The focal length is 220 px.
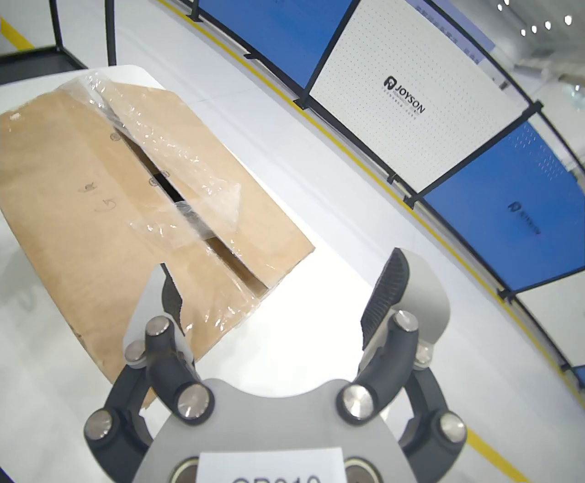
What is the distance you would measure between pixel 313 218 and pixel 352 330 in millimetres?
1091

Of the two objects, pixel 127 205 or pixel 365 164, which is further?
pixel 365 164

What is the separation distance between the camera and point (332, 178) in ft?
5.963

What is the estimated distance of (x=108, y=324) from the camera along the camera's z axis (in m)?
0.158

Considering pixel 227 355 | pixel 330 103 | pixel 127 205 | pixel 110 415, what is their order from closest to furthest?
pixel 110 415, pixel 127 205, pixel 227 355, pixel 330 103

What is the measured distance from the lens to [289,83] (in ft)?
7.208

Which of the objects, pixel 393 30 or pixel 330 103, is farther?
pixel 330 103

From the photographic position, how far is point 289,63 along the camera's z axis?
2102mm

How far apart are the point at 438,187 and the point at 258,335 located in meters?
2.383

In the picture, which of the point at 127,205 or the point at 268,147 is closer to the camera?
the point at 127,205

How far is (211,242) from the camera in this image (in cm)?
23.0

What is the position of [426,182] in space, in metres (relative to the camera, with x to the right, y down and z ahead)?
(1.330, -0.560, 2.135)

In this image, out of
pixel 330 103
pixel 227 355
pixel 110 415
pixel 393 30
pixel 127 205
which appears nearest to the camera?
pixel 110 415

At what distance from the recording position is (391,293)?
3.23 inches

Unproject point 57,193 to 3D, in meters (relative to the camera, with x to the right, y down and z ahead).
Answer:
(-0.200, -0.040, 0.176)

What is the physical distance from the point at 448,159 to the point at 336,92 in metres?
1.211

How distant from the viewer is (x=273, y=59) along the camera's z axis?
214.3 centimetres

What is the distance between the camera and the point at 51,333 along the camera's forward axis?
9.76 inches

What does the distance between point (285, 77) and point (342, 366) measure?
2.607 m

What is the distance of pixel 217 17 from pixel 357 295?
3104 mm

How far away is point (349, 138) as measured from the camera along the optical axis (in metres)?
2.248

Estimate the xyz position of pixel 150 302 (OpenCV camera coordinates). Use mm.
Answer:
(-58, 26, 90)

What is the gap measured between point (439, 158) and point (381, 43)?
42.77 inches
